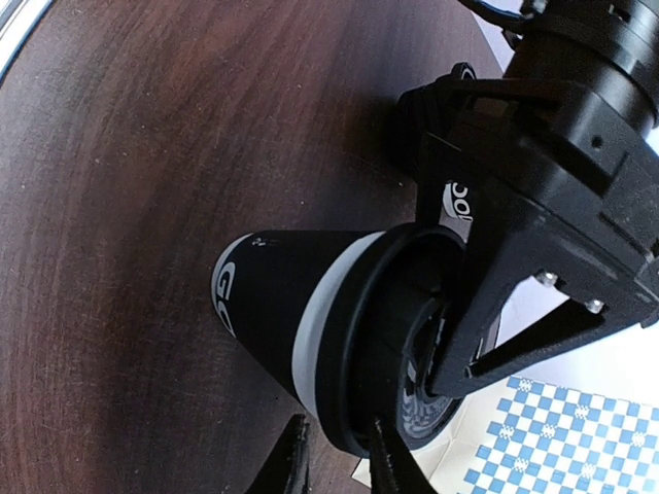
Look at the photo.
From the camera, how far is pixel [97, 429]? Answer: 13.3cm.
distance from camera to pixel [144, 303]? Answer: 15.5cm.
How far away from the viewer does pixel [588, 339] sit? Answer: 8.3cm.
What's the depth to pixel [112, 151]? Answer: 13.8cm.
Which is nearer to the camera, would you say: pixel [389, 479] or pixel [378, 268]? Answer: Pixel [389, 479].
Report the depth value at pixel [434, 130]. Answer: 24.4cm.
